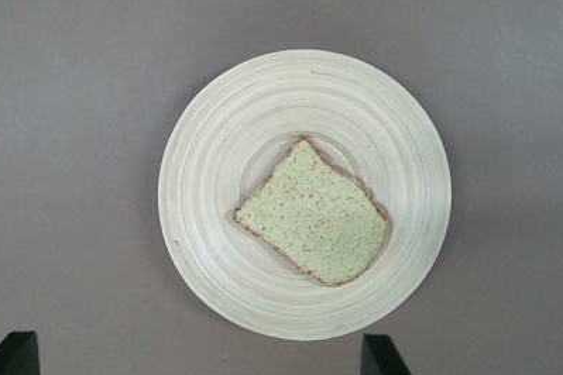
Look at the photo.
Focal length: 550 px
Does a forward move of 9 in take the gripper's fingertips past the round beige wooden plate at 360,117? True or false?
false

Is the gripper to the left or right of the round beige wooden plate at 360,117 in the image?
left

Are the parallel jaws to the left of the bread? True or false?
true

